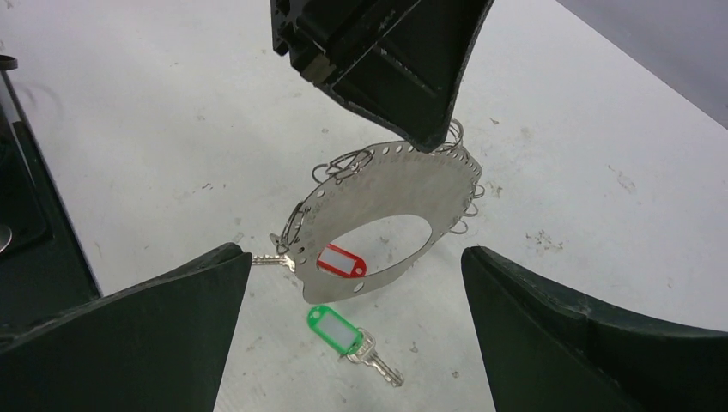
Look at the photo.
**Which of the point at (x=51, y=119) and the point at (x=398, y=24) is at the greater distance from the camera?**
the point at (x=51, y=119)

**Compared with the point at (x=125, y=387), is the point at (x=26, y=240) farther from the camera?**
yes

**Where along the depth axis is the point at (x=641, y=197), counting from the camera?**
40.7 cm

